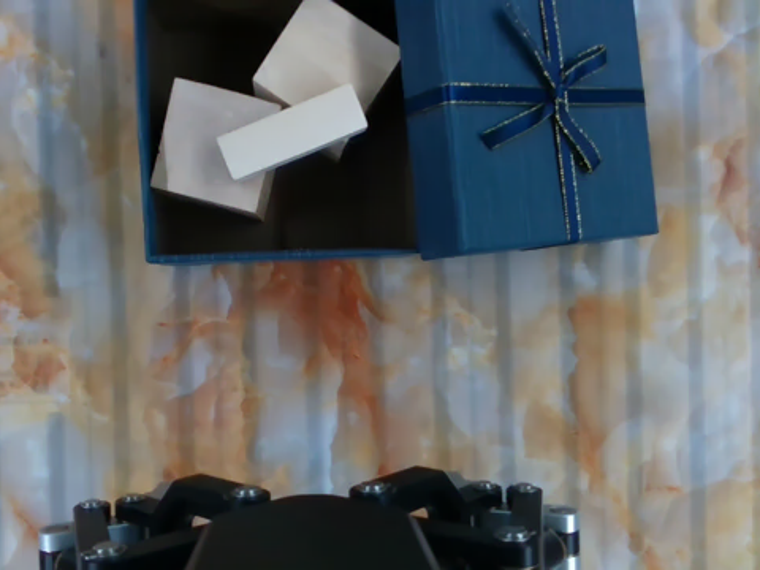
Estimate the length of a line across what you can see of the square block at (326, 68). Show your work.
Real size ≈ 6.0 cm
Endpoints: (278, 37), (372, 99)
Size in the image = sqrt((372 - 278)^2 + (99 - 37)^2) = 113 px
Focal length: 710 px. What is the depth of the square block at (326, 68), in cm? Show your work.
Depth = focal length * real size / size in the image = 710 * 6.0 / 113 = 37.7 cm
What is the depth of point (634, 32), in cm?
41.1
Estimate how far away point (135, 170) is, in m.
0.443
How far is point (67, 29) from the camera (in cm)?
44.1
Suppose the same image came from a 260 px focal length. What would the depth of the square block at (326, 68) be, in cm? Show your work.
Depth = focal length * real size / size in the image = 260 * 6.0 / 113 = 13.8 cm
